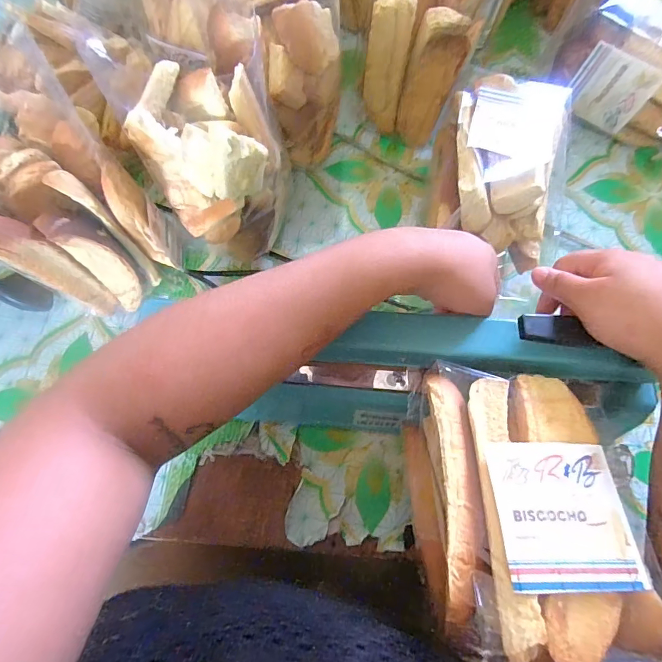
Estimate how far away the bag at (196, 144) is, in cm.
39.1
